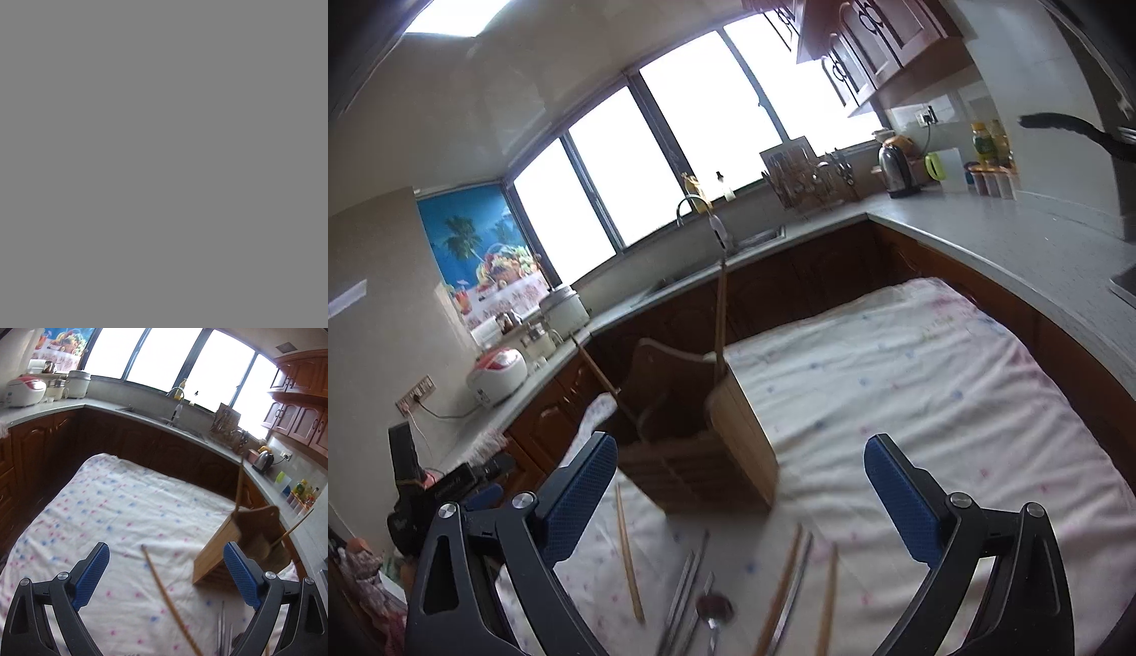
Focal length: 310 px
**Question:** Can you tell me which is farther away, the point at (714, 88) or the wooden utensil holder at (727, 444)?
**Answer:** The point at (714, 88).

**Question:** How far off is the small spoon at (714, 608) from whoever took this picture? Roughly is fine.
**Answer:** About 19 centimeters.

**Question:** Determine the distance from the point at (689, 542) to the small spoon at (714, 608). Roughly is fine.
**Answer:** About 9 centimeters.

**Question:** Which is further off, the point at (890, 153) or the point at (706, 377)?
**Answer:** The point at (890, 153).

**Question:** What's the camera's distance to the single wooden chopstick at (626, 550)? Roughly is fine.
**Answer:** About 29 centimeters.

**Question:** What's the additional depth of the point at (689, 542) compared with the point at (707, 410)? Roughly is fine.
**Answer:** About 5 centimeters.

